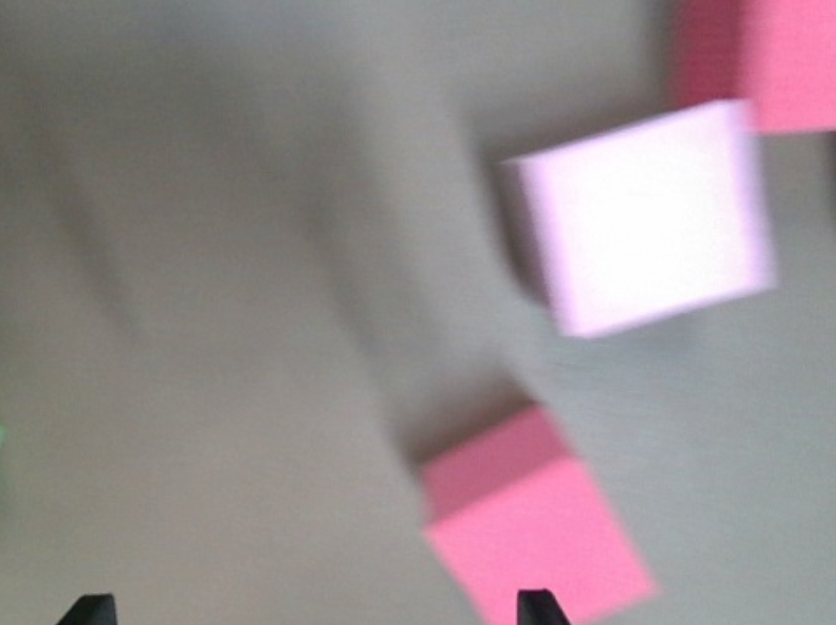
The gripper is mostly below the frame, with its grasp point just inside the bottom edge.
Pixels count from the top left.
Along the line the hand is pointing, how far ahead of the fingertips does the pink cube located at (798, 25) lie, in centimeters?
Still 4.6 cm.

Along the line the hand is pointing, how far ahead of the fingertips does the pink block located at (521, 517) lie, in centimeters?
Still 7.3 cm.

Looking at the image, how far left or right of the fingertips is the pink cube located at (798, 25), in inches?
From here, 5.4 in right.

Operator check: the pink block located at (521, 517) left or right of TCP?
I'd say right.

